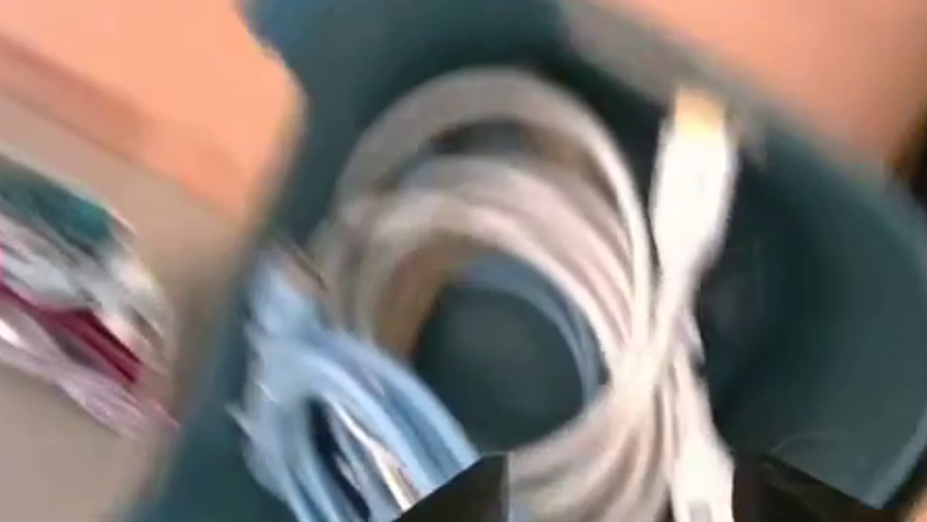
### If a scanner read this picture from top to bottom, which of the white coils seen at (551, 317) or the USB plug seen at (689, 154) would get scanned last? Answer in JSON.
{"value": "the white coils"}

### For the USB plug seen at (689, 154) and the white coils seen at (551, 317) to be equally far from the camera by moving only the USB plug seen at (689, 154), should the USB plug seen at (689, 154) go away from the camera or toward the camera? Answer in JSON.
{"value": "away from the camera"}

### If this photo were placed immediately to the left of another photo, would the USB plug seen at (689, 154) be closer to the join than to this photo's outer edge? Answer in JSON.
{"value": "yes"}

